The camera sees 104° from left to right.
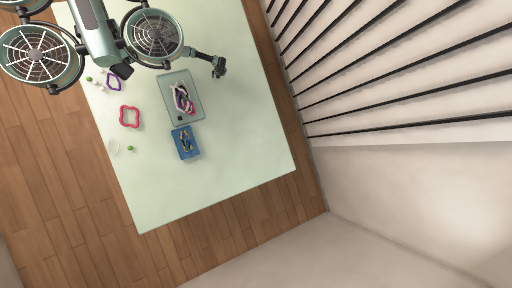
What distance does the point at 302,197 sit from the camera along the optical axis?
260.0 cm

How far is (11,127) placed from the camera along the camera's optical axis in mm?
1835

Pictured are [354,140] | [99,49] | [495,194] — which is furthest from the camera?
[354,140]

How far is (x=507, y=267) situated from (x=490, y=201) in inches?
15.13

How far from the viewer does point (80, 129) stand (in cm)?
197.6

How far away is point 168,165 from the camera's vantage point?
4.968 ft

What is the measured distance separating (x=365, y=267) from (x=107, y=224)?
2.401 m

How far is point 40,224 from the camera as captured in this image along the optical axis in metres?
1.870

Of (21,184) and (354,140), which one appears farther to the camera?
(21,184)

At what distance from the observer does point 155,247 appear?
212.3 cm

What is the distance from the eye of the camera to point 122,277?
2.034 meters

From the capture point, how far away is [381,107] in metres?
1.327

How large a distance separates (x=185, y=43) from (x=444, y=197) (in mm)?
2090

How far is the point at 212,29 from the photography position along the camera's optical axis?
1634mm

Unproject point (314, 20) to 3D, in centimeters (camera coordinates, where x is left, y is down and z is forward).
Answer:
(-47.1, -99.4, 162.3)

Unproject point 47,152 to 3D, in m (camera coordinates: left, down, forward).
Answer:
(1.966, 0.080, 1.901)

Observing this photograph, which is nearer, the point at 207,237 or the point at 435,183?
the point at 435,183

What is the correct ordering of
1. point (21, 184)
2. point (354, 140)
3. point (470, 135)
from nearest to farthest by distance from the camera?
point (470, 135), point (354, 140), point (21, 184)

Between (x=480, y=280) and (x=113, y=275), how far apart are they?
2.943 meters

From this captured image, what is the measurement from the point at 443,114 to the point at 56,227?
3.109 metres

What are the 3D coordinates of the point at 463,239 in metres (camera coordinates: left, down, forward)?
(-1.283, 0.591, 1.247)

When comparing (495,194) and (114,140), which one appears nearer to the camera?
(495,194)

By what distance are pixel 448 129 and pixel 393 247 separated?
47.28 inches
